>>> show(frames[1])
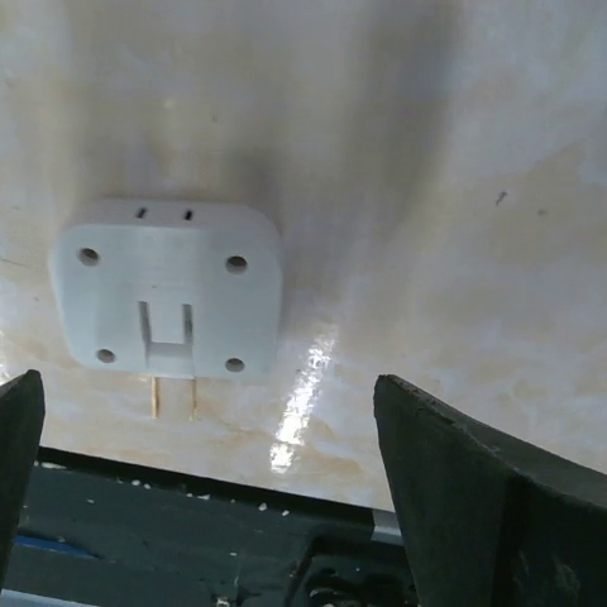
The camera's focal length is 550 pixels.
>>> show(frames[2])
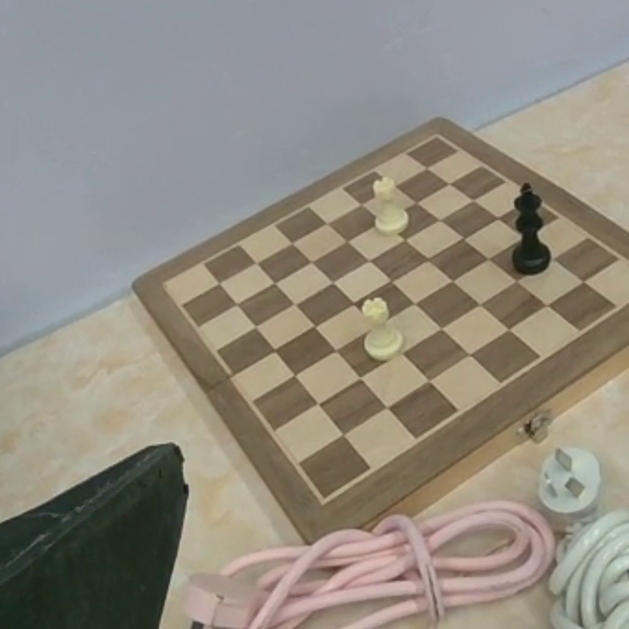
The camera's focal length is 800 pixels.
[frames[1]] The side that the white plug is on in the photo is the left.
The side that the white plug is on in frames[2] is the right.
